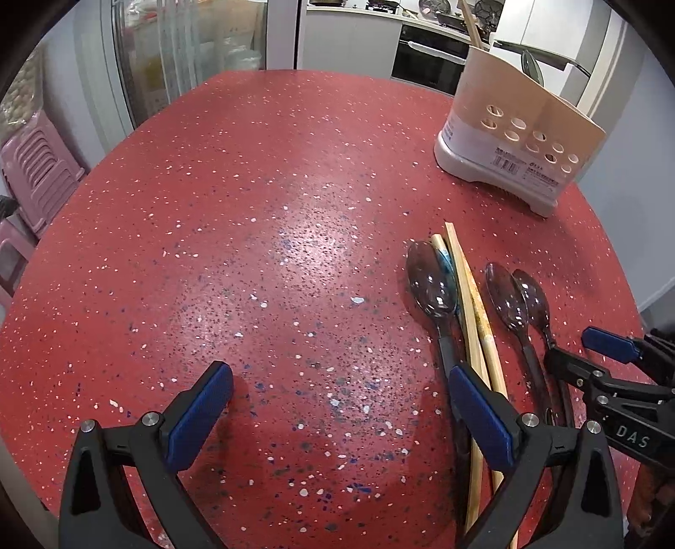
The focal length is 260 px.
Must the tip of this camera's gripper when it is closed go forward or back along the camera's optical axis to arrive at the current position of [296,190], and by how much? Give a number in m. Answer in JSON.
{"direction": "forward", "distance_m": 0.030}

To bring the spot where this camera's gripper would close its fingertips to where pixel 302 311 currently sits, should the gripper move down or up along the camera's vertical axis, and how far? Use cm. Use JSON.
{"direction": "up", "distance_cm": 2.4}

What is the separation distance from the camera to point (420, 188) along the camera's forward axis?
0.579 feet

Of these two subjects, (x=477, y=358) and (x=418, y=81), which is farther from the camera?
(x=418, y=81)

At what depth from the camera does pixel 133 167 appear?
0.17 m

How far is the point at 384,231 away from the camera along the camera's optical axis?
0.488 ft

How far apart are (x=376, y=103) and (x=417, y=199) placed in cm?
20.4

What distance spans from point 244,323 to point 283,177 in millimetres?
108

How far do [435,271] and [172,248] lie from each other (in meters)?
0.15

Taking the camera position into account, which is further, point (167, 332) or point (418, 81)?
point (418, 81)

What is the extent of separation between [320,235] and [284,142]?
11.3 centimetres

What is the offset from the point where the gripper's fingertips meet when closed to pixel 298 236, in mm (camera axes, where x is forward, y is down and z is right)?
(9, -63, -22)

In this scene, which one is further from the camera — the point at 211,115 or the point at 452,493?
the point at 211,115

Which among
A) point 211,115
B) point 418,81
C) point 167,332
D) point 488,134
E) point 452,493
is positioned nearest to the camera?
point 452,493

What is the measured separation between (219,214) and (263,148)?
0.08 meters

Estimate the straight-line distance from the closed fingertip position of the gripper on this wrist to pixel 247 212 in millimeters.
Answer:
99

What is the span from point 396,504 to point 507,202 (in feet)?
0.78

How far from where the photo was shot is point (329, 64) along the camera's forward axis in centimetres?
137.1

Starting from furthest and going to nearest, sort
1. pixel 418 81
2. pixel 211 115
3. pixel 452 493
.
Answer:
pixel 418 81 → pixel 211 115 → pixel 452 493

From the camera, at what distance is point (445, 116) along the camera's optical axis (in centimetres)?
28.5

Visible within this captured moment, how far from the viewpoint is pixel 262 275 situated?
0.12m

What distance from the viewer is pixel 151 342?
0.10 metres

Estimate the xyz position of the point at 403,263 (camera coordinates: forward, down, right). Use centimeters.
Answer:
(13.9, -1.4, 3.4)

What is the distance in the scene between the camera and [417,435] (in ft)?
0.31

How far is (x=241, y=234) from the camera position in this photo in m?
0.14

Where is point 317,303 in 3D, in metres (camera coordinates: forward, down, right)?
(0.121, 0.007, -0.010)

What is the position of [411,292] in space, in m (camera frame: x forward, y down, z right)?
(0.129, 0.002, 0.036)
